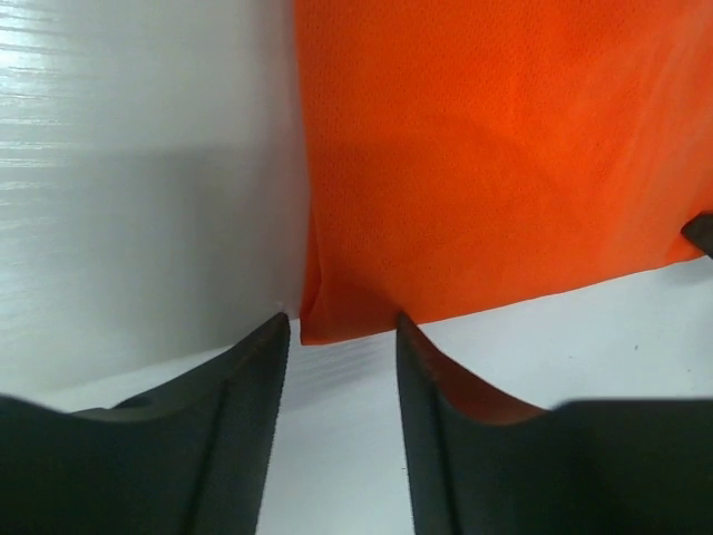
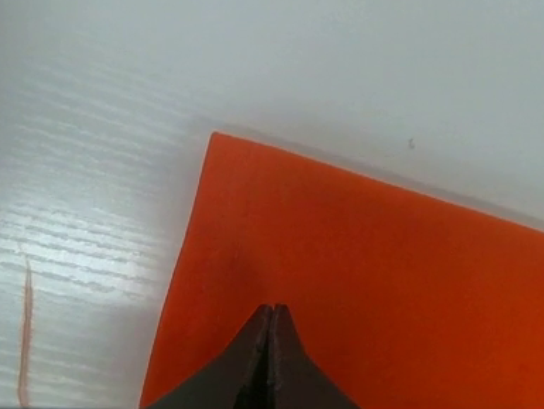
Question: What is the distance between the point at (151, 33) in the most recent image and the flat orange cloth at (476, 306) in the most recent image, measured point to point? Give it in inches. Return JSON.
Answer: {"result_in": 5.1}

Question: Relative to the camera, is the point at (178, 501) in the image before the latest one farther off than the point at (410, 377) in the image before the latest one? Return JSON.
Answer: {"result": false}

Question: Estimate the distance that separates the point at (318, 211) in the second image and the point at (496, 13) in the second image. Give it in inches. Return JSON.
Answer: {"result_in": 3.5}

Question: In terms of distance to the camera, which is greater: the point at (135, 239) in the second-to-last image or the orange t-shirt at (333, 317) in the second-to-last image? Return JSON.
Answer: {"result": "orange t-shirt at (333, 317) in the second-to-last image"}

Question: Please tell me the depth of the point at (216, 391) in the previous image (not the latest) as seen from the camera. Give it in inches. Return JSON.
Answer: {"result_in": 3.2}

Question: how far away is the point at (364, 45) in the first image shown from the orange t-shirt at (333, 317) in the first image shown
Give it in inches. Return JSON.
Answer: {"result_in": 3.4}

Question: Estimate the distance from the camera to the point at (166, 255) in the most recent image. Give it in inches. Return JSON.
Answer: {"result_in": 6.5}

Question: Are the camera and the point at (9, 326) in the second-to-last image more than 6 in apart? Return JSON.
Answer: {"result": false}

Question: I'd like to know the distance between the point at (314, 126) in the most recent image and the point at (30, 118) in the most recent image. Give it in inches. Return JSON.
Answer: {"result_in": 3.3}

